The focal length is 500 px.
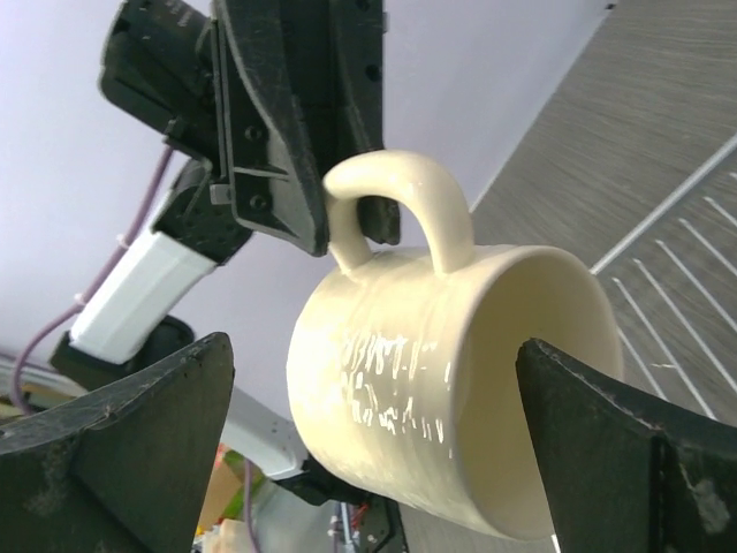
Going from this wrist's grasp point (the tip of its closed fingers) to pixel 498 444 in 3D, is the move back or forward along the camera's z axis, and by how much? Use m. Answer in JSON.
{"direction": "forward", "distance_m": 0.029}

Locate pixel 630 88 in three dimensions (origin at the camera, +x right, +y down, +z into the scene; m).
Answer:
(0.310, -0.223, 0.578)

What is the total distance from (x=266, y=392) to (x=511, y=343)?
899mm

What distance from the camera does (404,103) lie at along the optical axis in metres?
0.769

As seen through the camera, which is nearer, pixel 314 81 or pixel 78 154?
pixel 314 81

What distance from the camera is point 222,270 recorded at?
876 millimetres

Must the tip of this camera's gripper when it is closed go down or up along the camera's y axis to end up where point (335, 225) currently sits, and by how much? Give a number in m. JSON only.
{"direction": "up", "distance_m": 0.038}

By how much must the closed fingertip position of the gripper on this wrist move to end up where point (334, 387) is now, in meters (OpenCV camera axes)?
(-0.013, 0.017, 0.017)

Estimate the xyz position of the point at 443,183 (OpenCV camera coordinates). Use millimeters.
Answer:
(22, -26, 141)

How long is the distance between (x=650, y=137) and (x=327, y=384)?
1.661 ft

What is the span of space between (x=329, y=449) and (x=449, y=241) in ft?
0.288

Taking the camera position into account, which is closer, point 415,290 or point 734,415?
point 415,290

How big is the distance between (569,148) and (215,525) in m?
0.969

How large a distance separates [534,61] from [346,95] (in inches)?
26.56

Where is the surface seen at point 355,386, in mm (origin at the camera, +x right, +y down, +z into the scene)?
(-4, 35, 158)

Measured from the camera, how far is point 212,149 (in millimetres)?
310

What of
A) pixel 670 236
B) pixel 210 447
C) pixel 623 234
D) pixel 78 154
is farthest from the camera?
pixel 78 154

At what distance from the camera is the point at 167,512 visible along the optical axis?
101mm

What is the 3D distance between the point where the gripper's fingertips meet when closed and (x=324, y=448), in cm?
5.5

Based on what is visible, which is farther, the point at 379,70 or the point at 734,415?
the point at 734,415

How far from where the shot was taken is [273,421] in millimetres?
614

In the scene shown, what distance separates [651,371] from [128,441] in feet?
1.437

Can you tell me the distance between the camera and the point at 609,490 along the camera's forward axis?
86 millimetres

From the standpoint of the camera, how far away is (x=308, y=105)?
0.217 metres

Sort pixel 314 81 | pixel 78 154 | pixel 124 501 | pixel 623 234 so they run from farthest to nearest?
pixel 78 154 > pixel 623 234 > pixel 314 81 > pixel 124 501

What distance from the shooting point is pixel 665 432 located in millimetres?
73

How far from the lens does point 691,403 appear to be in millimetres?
374
